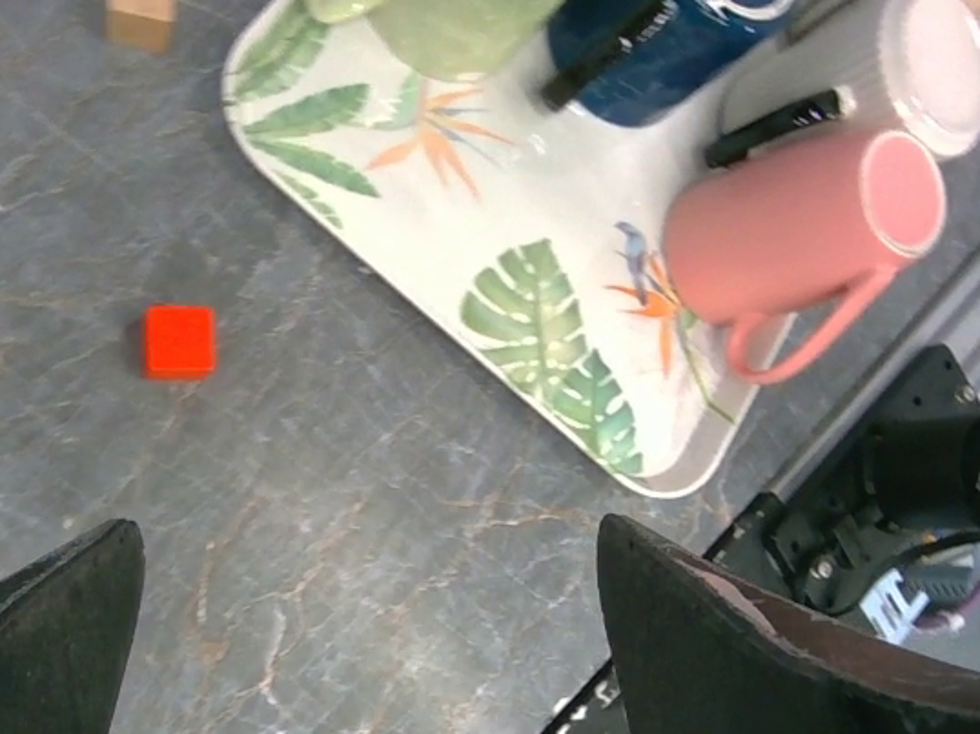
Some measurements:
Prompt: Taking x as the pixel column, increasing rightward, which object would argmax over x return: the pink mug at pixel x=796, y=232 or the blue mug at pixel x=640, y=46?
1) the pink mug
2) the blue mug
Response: 1

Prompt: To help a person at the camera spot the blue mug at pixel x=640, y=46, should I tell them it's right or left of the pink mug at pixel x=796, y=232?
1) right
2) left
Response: 2

